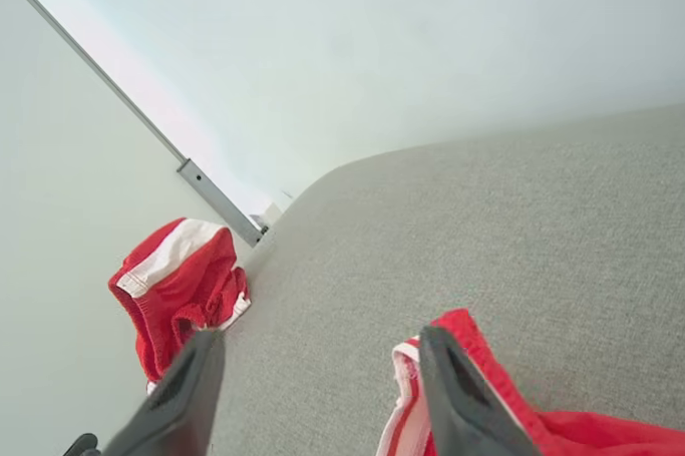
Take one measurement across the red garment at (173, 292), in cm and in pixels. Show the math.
Actual size ~ 11.9 cm
Edges: (135, 323), (233, 245)
Size in the image = sqrt((233 - 135)**2 + (323 - 245)**2) = 125 px
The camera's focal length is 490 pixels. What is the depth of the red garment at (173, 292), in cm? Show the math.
Depth = focal length * actual size / size in the image = 490 * 11.9 / 125 = 46.6 cm
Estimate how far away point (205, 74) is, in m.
0.888
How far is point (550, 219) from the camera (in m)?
0.298
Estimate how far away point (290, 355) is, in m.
0.374
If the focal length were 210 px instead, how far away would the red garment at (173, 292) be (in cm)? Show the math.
Depth = focal length * actual size / size in the image = 210 * 11.9 / 125 = 20.0 cm
